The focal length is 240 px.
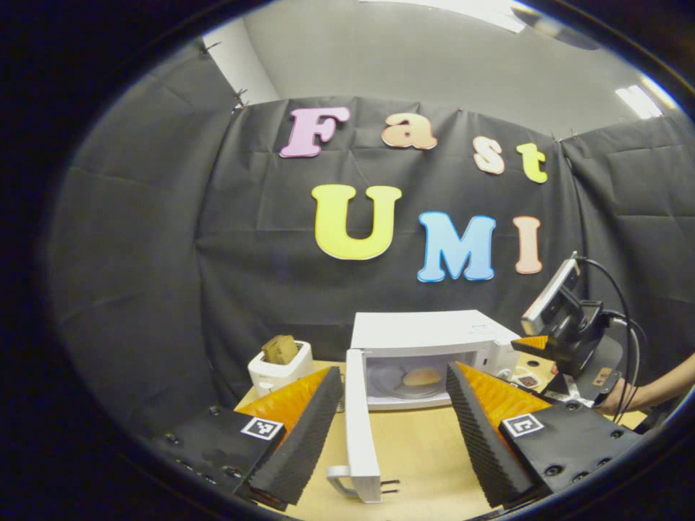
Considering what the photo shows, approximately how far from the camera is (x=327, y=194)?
868 mm

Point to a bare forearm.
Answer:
(683, 368)

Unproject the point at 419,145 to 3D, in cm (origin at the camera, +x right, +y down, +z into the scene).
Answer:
(30.1, -60.5, 89.9)

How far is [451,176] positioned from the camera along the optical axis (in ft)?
2.893

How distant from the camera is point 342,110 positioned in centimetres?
90.2

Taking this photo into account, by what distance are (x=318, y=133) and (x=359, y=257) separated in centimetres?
66.5

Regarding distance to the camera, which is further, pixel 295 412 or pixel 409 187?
pixel 409 187

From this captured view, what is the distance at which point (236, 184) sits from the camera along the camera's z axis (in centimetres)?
83.5

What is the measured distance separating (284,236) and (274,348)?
1.507ft

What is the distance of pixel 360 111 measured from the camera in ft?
2.959

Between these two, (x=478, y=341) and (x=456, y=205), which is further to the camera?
(x=456, y=205)

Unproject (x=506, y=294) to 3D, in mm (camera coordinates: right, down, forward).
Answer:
(706, 173, 850)

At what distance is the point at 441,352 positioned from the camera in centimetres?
44.9

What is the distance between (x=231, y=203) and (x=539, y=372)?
4.632 feet

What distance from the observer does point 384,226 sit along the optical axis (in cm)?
87.3

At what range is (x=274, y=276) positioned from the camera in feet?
2.761

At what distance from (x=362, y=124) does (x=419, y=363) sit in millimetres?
1139
